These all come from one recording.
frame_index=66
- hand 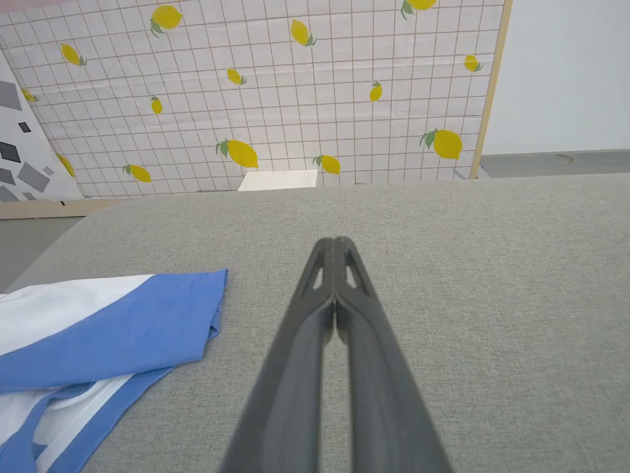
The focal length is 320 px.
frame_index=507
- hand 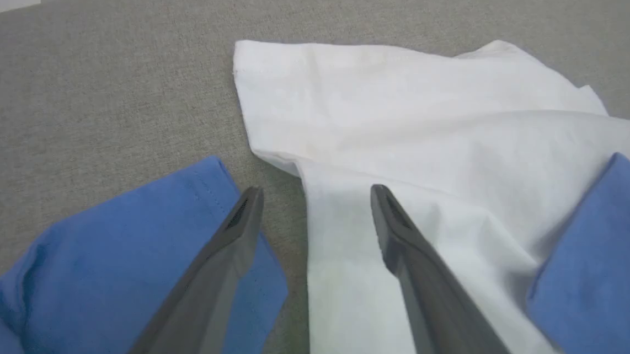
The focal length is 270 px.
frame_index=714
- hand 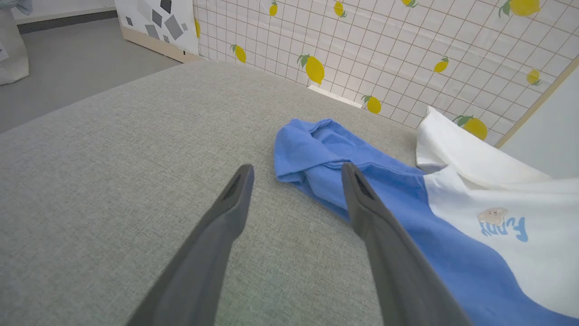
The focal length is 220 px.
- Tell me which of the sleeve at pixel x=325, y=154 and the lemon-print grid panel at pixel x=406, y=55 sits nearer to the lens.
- The sleeve.
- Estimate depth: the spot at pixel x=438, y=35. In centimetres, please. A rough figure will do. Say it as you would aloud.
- Sixty-three centimetres.
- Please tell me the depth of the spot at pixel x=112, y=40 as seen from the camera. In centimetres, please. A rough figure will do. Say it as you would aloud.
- One hundred twenty-three centimetres.
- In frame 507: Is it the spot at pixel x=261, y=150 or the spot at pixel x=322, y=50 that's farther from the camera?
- The spot at pixel x=322, y=50.
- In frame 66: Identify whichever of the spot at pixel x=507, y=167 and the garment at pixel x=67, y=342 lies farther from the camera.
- The spot at pixel x=507, y=167.
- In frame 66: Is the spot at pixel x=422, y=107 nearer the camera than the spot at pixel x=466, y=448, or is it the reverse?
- The spot at pixel x=466, y=448.
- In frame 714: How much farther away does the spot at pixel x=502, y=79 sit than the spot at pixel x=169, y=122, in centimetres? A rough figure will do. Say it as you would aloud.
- Thirty-seven centimetres.
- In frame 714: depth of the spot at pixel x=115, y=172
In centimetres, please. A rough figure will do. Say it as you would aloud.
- Nineteen centimetres.
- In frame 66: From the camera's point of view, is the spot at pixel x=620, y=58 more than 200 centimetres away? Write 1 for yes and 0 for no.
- 0
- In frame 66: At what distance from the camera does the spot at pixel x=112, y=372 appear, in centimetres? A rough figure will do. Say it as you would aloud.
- Twenty-three centimetres.
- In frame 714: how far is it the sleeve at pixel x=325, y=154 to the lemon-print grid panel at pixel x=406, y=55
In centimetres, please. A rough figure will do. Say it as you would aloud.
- Sixty-nine centimetres.
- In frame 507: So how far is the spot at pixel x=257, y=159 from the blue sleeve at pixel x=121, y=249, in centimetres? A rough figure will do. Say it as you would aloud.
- Eight centimetres.
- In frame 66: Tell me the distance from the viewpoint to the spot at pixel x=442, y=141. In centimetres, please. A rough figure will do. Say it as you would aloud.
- Eighty-eight centimetres.
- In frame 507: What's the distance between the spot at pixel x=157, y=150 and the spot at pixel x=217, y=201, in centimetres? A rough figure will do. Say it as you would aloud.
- Five centimetres.
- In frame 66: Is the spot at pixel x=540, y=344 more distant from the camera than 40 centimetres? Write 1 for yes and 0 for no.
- 0
